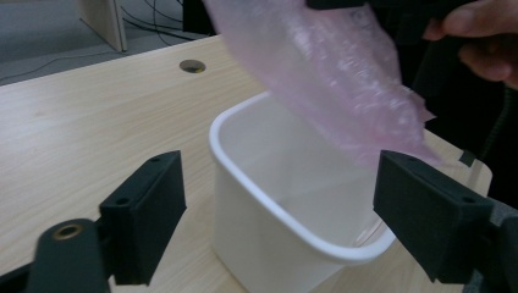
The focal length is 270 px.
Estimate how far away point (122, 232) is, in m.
0.063
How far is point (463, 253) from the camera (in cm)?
6.5
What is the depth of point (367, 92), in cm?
19.3
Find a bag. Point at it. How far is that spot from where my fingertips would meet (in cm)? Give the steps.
Where the fingertips would meet: at (281, 164), depth ≈ 11.4 cm
Bag: at (335, 79), depth ≈ 18.7 cm
Ahead = object depth - fingertip depth = 18.7 - 11.4 = 7.3 cm
Right of the fingertips ≈ 4.4 cm
Down from the fingertips ≈ -5.5 cm
Distance = √(ahead² + right² + down²) = √(7.3² + 4.4² + (-5.5)²) = 10.1 cm
